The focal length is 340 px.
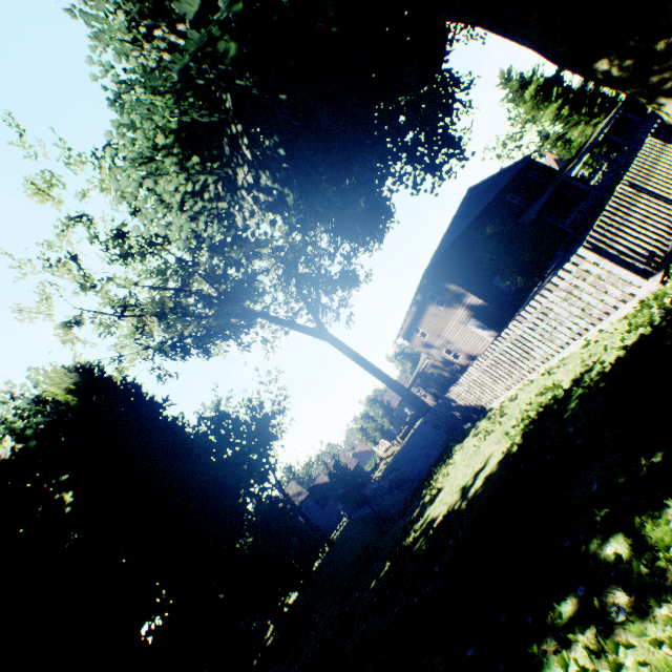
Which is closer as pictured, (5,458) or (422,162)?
(5,458)

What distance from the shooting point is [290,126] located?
625 inches

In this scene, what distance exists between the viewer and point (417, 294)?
28.2 m

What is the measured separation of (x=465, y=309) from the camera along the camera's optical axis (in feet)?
85.1

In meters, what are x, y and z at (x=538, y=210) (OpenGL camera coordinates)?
(16.51, 10.25, -27.44)

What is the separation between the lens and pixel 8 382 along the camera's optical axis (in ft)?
123

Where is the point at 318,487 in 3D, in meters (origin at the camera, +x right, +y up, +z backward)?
(-3.23, -28.26, -62.59)

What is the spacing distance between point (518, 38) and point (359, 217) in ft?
29.5

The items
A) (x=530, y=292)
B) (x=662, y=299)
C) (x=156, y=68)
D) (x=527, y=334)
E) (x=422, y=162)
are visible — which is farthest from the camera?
(x=530, y=292)

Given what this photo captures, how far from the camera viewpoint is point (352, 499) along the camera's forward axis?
69.7ft

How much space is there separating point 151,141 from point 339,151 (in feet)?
26.5

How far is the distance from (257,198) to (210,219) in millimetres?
4218

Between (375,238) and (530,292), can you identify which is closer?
(375,238)

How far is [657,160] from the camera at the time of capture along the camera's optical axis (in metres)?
7.61

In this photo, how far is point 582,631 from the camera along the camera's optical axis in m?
2.62

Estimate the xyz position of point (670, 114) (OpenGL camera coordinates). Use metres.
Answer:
(9.88, 6.53, -9.93)

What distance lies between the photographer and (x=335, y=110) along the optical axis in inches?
526

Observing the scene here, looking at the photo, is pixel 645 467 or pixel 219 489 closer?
pixel 645 467

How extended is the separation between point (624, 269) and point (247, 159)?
10700mm

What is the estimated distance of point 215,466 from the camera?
26172mm

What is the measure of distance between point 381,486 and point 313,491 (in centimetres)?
5078

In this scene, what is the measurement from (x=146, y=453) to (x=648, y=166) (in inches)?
1137

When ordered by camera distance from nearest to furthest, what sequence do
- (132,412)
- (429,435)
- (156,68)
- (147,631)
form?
(147,631)
(156,68)
(429,435)
(132,412)
